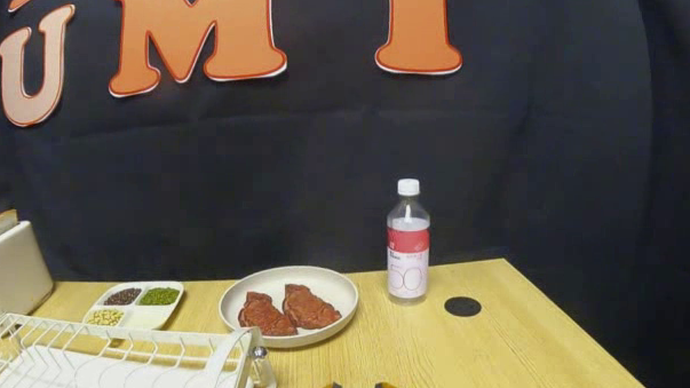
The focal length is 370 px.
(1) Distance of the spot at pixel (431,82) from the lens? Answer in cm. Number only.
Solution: 58.9
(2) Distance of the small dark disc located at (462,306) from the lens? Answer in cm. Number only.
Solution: 45.7
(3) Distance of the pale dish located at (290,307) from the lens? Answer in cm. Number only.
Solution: 46.2
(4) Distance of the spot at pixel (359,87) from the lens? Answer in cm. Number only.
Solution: 58.9
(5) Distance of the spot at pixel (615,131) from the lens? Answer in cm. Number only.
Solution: 58.2
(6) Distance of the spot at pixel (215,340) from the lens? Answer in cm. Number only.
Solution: 31.6
